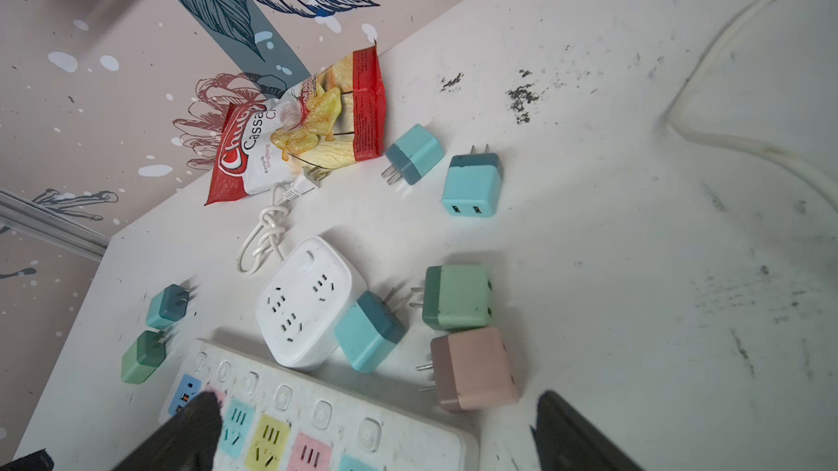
Operator: To bring the darker green cube adapter near (143,359) toward the white square socket block near (306,302), should the gripper drag it rightward in the image?
Robot: yes
Operator: Which side of the frame, right or left, would you cut away to lose the pinkish-brown cube adapter near (471,367) while keeping the white square socket block near (306,302)?
Robot: right
Operator: Told to pick the object farther left in the photo, which should the robot choose: the darker green cube adapter near (143,359) or the pinkish-brown cube adapter near (471,367)?
Robot: the darker green cube adapter
Operator: In a depth map where nearer surfaces are rendered brighter, which of the darker green cube adapter near (143,359) or the pinkish-brown cube adapter near (471,367) would appear darker?
Robot: the darker green cube adapter
Operator: Using a depth slice that isolates whichever of the darker green cube adapter near (143,359) and the pinkish-brown cube adapter near (471,367) is nearer, would the slice exclude the pinkish-brown cube adapter near (471,367)?
Robot: no
